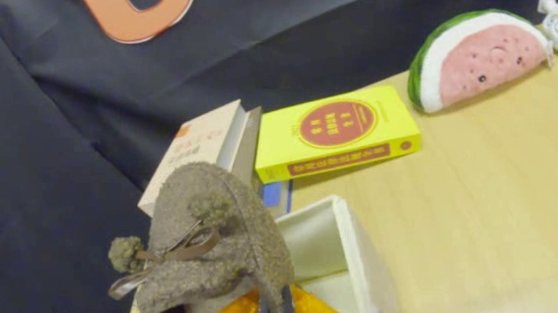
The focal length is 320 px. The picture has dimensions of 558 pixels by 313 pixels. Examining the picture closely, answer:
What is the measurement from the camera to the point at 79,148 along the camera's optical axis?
2.805 feet

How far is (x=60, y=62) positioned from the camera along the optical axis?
0.731 m

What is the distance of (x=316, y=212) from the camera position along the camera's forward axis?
270 millimetres

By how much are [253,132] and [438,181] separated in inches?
14.93

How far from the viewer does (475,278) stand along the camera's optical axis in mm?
280

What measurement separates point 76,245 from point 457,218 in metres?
0.960

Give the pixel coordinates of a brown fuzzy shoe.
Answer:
[210,242]

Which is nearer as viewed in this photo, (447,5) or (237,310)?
(237,310)

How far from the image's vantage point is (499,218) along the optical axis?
0.319 m

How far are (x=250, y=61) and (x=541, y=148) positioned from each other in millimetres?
682

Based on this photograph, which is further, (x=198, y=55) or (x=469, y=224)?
(x=198, y=55)

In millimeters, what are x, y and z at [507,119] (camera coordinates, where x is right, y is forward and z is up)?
(380, 426, 68)

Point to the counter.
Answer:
[555,232]

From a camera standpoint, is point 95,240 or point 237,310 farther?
point 95,240

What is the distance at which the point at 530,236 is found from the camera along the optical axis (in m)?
0.273

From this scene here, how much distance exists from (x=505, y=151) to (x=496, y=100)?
150mm

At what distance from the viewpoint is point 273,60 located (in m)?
0.774

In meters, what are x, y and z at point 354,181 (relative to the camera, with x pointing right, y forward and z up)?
(0.122, 0.505, -0.047)

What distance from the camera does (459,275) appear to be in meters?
0.296
